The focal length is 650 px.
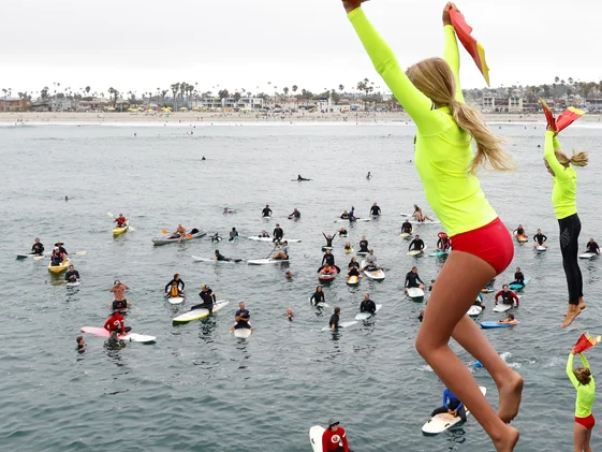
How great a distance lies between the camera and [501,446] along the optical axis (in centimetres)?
428

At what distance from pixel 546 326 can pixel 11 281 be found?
28539 mm

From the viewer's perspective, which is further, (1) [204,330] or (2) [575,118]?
(1) [204,330]

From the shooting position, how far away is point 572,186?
7.27 meters

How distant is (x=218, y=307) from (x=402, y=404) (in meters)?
12.5

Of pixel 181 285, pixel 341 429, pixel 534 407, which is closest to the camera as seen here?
pixel 341 429

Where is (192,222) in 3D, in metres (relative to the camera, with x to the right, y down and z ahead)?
(-9.28, -0.27, 55.82)

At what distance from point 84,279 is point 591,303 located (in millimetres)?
27309

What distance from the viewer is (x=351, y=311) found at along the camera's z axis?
30.9 m

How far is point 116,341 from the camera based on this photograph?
1070 inches

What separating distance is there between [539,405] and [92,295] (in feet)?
74.4

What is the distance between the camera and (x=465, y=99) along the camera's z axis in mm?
4633

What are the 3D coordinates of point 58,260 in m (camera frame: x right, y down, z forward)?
(-14.43, 2.04, 38.76)

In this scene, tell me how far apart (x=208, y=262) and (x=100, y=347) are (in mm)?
15218

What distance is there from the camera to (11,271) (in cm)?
3955

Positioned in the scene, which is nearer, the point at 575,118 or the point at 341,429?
the point at 575,118

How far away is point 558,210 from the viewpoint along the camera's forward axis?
7.39 meters

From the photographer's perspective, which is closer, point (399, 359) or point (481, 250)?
point (481, 250)

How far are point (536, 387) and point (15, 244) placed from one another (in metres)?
38.1

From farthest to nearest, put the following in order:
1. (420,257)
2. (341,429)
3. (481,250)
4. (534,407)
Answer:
1. (420,257)
2. (534,407)
3. (341,429)
4. (481,250)

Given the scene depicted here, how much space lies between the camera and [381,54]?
12.4 ft

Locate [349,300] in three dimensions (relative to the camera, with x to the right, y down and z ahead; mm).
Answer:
(2425, 3722, 32824)

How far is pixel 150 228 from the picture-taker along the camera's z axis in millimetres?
53429
